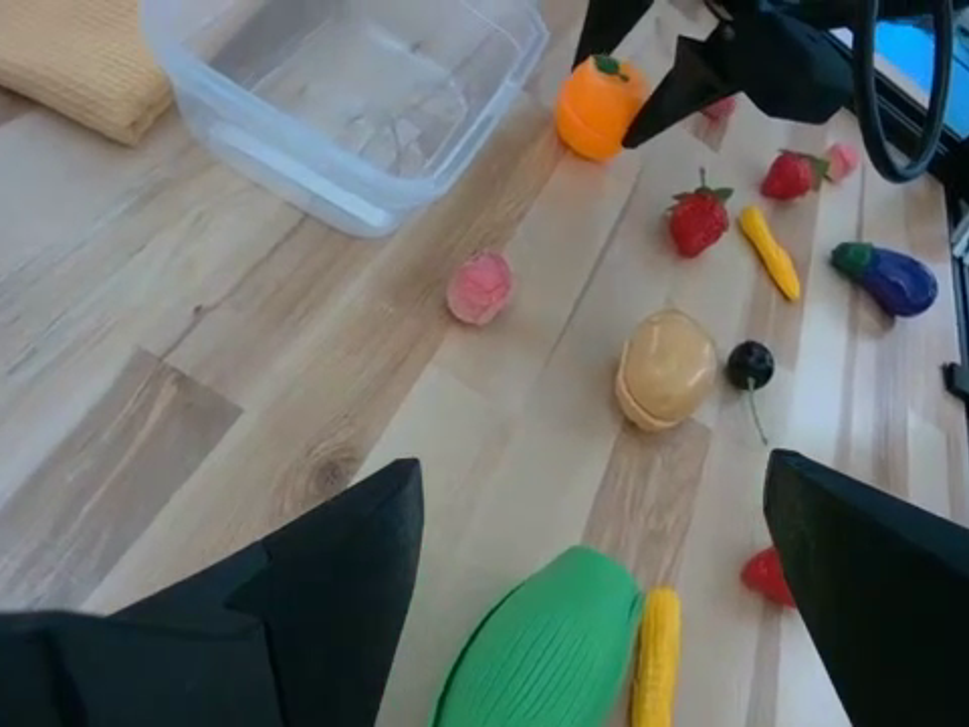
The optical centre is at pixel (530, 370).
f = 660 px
### What would the coordinates of the green ribbed vegetable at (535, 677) be in the camera's reference frame (x right, y down, z forward), in cm?
0.1, 8.7, 18.6

